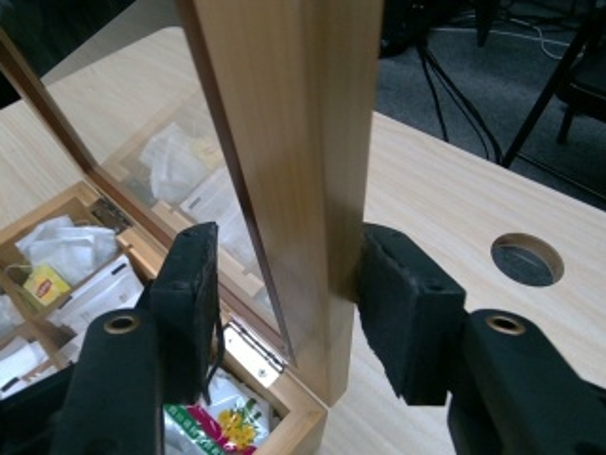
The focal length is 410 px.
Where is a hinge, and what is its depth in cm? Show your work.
Position in the image: (264, 364)
Endpoints: (240, 363), (261, 341)
Size in pixels = √((261 - 240)² + (363 - 341)²) = 30 px
Physical size ≈ 1.5 cm
Depth = focal length · physical size / size in pixels = 410 · 1.5 / 30 = 20.5 cm
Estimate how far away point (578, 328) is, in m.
0.28
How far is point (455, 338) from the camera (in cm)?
7.1
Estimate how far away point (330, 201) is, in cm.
6.6
